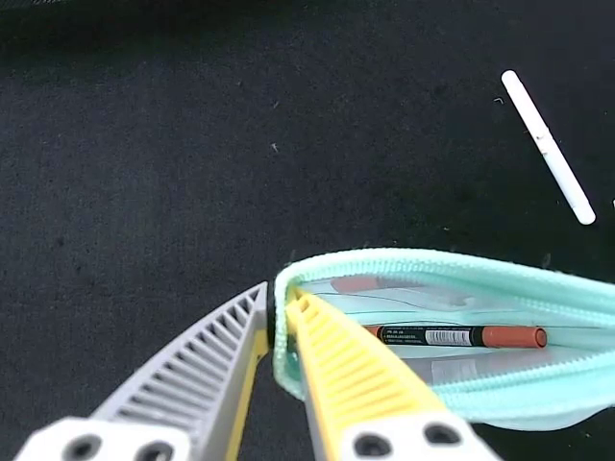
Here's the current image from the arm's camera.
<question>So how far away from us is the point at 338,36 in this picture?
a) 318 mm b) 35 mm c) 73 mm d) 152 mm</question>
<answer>a</answer>
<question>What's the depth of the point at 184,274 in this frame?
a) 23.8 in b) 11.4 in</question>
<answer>b</answer>
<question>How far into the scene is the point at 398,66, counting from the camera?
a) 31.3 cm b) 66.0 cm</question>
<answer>a</answer>
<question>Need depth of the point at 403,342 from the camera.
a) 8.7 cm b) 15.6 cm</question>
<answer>b</answer>
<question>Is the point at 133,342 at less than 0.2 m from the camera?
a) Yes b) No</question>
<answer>b</answer>
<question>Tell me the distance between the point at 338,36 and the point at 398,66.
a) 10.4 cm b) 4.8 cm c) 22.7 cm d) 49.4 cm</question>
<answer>b</answer>
